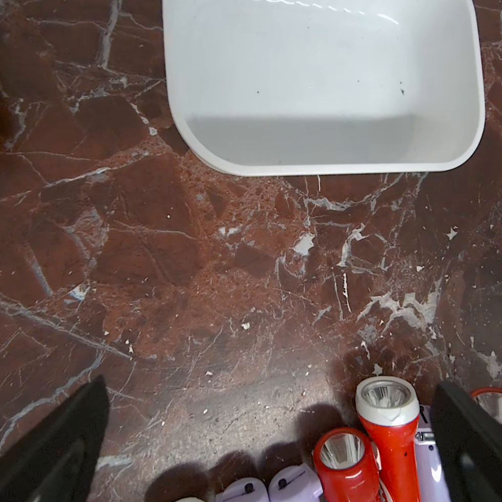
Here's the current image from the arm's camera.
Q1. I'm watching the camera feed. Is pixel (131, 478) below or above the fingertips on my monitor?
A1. Pixel (131, 478) appears below the fingertips in the image.

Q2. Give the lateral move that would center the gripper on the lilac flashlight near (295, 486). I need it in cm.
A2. That's 2.0 cm right.

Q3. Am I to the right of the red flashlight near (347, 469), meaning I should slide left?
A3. No.

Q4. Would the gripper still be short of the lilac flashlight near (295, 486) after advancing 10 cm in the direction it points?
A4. No.

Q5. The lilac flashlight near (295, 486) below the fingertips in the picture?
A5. Yes.

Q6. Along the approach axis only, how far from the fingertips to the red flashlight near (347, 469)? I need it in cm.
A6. The red flashlight near (347, 469): 7.8 cm.

